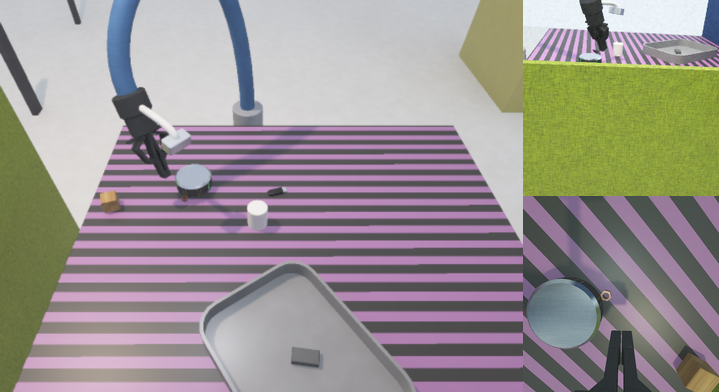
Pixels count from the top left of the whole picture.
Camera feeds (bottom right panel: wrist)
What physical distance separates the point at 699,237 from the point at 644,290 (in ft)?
0.31

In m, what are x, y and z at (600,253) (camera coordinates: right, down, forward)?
(-0.026, -0.052, 0.181)

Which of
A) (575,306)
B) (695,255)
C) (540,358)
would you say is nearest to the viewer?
(575,306)

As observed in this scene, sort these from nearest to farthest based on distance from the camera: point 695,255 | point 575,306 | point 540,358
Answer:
point 575,306, point 695,255, point 540,358

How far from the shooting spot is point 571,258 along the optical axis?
7.16 inches

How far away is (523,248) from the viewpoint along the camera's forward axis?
0.18 metres

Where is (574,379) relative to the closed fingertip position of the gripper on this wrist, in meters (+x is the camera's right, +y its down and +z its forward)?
(-0.071, 0.090, 0.092)

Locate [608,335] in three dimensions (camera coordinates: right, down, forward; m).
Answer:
(-0.018, 0.060, 0.203)

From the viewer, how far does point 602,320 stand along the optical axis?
7.82 inches

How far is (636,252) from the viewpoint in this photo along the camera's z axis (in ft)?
0.60

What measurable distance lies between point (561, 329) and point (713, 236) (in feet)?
0.71

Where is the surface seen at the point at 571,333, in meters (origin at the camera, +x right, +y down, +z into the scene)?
(-0.057, 0.046, 0.164)

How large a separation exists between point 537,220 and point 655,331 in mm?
209

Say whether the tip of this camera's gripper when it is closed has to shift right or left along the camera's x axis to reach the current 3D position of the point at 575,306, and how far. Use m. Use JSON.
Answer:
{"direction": "left", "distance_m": 0.050}

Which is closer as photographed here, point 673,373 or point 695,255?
point 695,255

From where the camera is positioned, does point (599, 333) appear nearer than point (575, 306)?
No

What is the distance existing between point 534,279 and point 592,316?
0.10 meters

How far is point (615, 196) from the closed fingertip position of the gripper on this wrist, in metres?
0.16

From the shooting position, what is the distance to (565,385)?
0.716 feet

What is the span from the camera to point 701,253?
18.3cm

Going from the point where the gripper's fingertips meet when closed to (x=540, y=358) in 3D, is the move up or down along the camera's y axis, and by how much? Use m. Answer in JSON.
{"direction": "down", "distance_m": 0.054}

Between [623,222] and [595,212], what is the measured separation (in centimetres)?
3.6

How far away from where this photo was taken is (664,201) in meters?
0.17

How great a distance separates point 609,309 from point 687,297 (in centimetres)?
10.7

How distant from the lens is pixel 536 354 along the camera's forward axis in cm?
20.7

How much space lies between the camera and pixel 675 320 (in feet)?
0.66

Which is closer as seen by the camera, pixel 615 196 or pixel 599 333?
pixel 615 196
